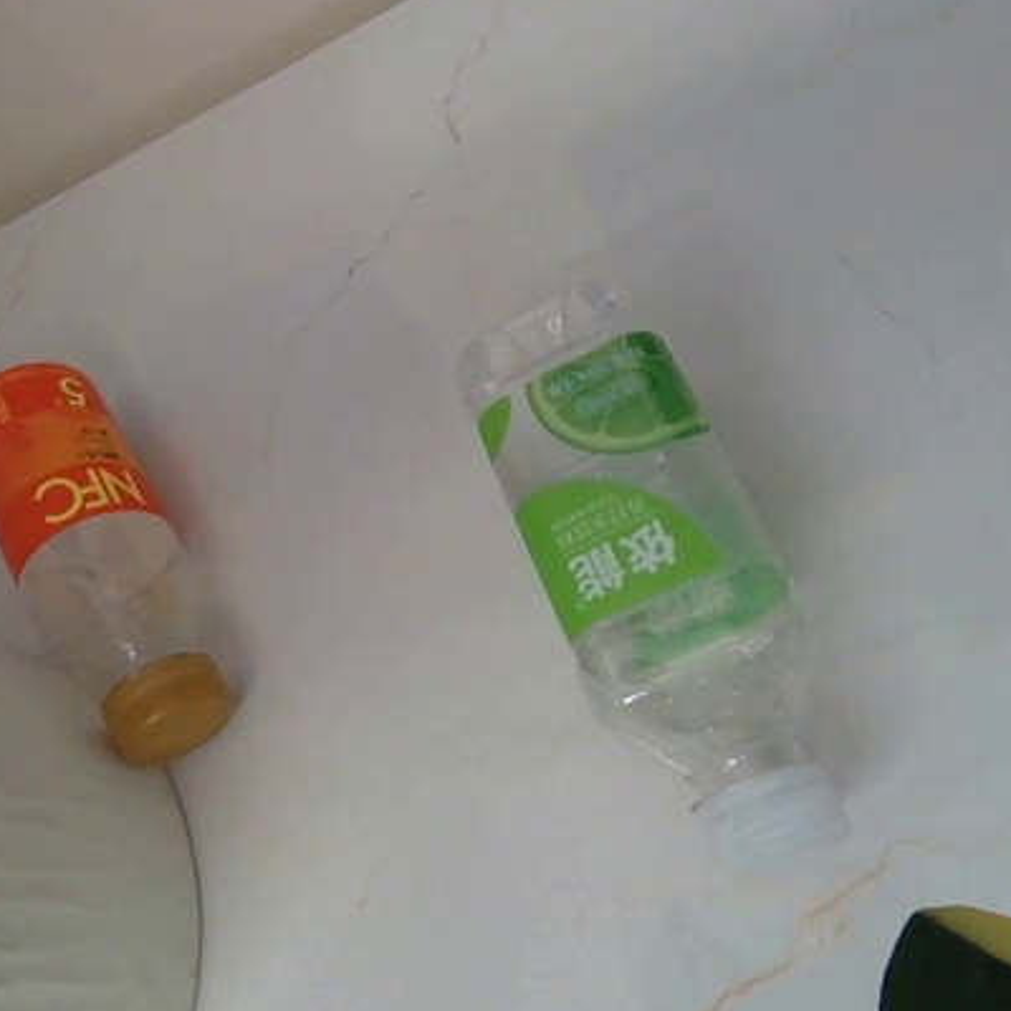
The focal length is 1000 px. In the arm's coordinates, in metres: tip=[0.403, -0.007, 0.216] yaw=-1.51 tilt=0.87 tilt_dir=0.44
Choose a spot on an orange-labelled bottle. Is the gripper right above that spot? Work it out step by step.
Orange-labelled bottle: at (87, 557)
Spot straight below the gripper: (693, 936)
Gap right in the image: about -0.178 m
Gap up in the image: about 0.118 m
Image right, in the arm's axes = (cos(yaw), sin(yaw)) = (cos(-1.51), sin(-1.51)) = (0.061, -0.998)
Image up, in the arm's axes = (-sin(yaw), cos(yaw)) = (0.998, 0.061)
Move = gap right * image right + gap up * image up = -0.178 * (0.061, -0.998) + 0.118 * (0.998, 0.061) = (0.107, 0.185) m
Target = tip + move = (0.403, -0.007) + (0.107, 0.185) = (0.510, 0.178) m
Length of the move = sqrt(0.107^2 + 0.185^2) = 0.214 m
Lined up (within 0.02 m)? 0.214 >= 0.02, so no
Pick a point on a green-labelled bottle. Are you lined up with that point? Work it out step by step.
Green-labelled bottle: at (655, 569)
Spot straight below the gripper: (693, 936)
Gap right in the image: about 0.006 m, after correcting for the viewing angle (in raw pixels, the point is left of the landing spot)
Gap up in the image: about 0.086 m
Image right, in the arm's axes = (cos(yaw), sin(yaw)) = (cos(-1.51), sin(-1.51)) = (0.061, -0.998)
Image up, in the arm's axes = (-sin(yaw), cos(yaw)) = (0.998, 0.061)
Move = gap right * image right + gap up * image up = 0.006 * (0.061, -0.998) + 0.086 * (0.998, 0.061) = (0.086, -0.001) m
Target = tip + move = (0.403, -0.007) + (0.086, -0.001) = (0.489, -0.008) m
Length of the move = sqrt(0.086^2 + (-0.001)^2) = 0.086 m
Lined up (within 0.02 m)? 0.086 >= 0.02, so no
